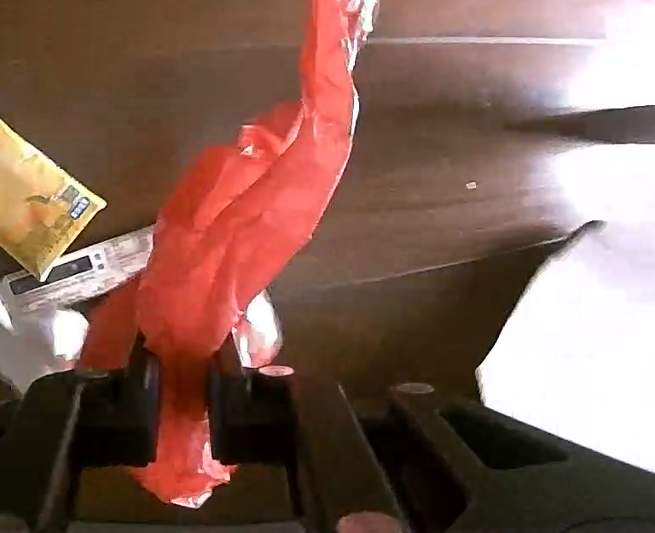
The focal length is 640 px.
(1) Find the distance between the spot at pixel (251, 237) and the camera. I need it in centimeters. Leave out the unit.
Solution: 13.3
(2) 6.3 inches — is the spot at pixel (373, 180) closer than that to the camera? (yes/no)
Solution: No
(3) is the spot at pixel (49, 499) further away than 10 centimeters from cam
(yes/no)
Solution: No
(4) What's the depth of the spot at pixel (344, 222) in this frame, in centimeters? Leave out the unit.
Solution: 37.8
